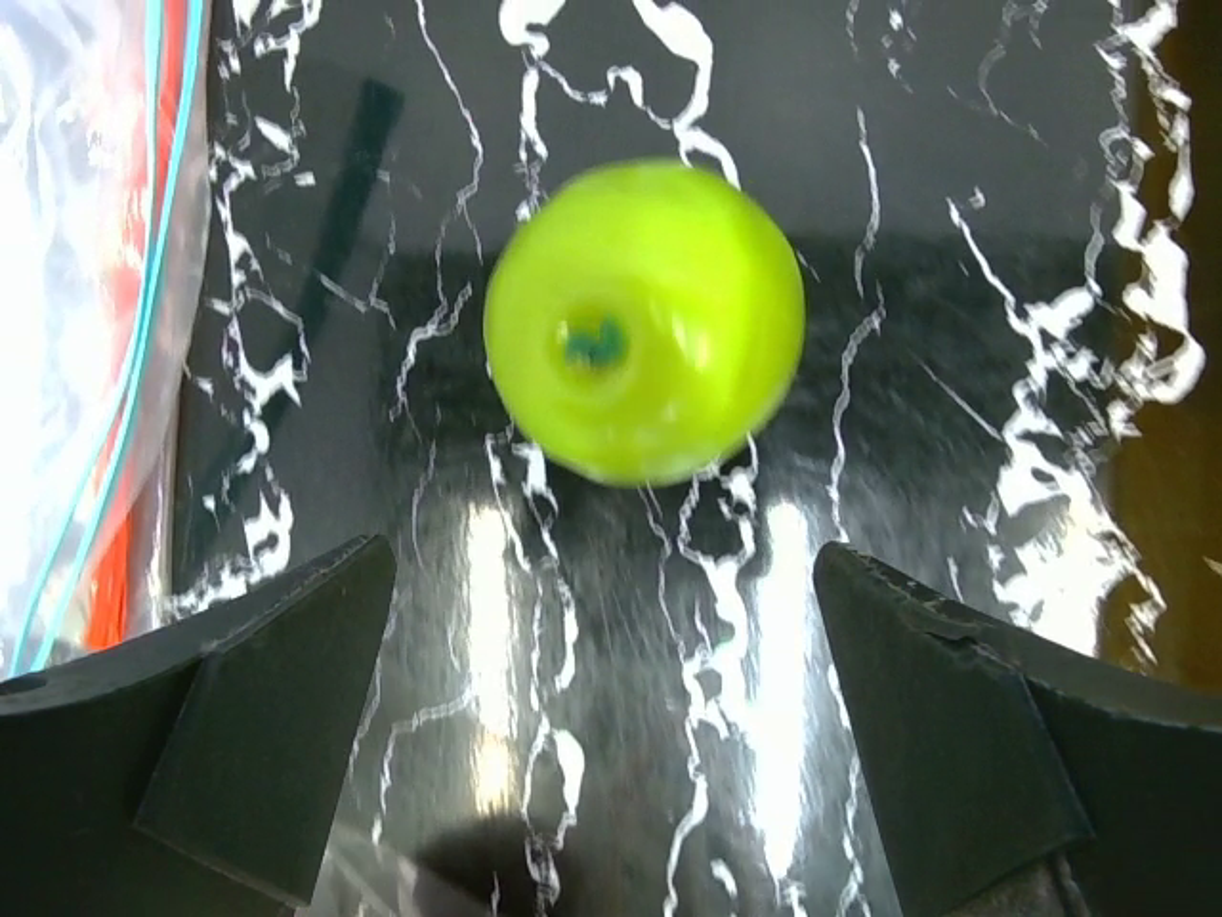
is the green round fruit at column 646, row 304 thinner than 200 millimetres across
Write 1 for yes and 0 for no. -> 1
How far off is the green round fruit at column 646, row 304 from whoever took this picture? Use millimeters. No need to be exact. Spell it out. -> One hundred fifty-six millimetres
